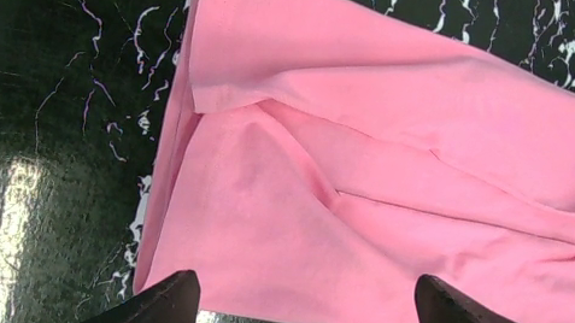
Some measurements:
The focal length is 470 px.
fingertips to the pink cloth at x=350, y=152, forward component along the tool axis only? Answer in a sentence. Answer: The remaining forward travel before the fingers are even with the pink cloth is 6.6 in.
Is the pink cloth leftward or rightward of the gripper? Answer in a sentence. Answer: Relative to the end effector, the pink cloth falls on the right.
